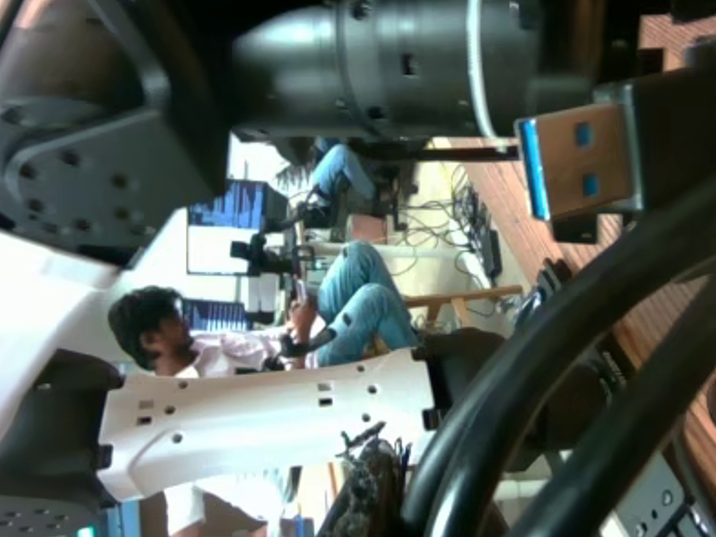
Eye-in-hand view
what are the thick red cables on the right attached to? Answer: the thick cables there are black, not red
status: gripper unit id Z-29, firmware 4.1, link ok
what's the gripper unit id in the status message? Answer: Z-29
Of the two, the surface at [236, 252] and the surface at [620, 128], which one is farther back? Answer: the surface at [236, 252]
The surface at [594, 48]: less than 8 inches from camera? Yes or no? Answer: yes
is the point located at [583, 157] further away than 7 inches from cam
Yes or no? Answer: no
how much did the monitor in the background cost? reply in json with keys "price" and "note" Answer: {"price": null, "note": "can't tell the price from a photo"}
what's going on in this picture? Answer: it's a sideways view past black and white robot arm parts and thick cables, with people sitting in a room with screens and wires on the floor behind.
